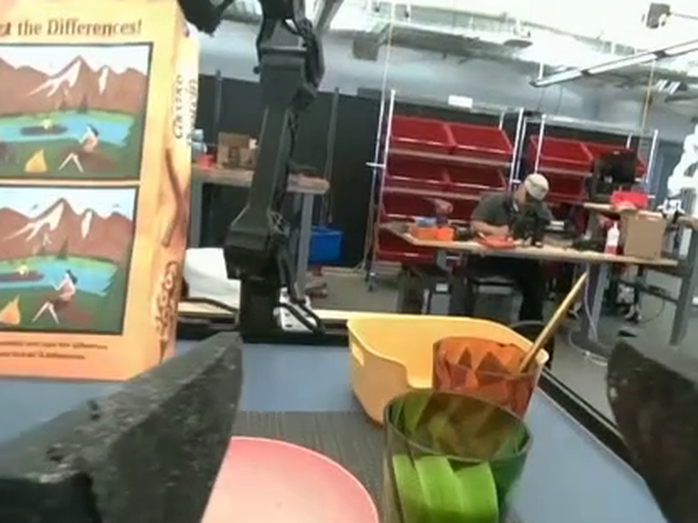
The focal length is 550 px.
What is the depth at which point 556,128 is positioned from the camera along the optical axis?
4.99 meters

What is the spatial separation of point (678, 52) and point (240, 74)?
3813mm

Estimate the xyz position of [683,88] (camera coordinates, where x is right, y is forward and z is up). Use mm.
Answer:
(3227, 5057, 1673)

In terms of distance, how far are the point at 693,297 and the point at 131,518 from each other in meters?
3.94

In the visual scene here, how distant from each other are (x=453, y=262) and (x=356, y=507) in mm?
3010

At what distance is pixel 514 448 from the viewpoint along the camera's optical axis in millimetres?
333

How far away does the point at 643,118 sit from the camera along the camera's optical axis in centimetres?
499.2

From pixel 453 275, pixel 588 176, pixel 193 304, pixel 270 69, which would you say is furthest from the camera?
pixel 588 176

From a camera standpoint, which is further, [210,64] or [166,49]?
[210,64]

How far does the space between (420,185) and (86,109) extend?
4.14 metres

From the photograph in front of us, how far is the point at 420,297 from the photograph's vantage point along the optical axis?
3171 mm

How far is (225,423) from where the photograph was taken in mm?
98

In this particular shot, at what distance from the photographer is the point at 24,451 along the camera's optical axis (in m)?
0.06

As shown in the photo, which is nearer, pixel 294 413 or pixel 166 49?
pixel 166 49

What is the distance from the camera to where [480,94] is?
511.4 cm

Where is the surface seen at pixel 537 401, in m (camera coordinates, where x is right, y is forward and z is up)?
(0.225, 0.637, -0.167)

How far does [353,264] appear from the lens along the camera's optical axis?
467.4cm

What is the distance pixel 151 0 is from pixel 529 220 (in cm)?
329.0

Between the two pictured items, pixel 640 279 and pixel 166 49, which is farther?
pixel 640 279

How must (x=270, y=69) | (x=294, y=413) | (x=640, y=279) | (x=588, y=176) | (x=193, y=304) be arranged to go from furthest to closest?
(x=588, y=176) → (x=640, y=279) → (x=193, y=304) → (x=270, y=69) → (x=294, y=413)

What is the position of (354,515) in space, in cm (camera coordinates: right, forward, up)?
(0.4, 37.3, -17.5)

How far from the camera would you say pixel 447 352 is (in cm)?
46.8

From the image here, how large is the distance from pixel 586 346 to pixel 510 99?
2695 millimetres
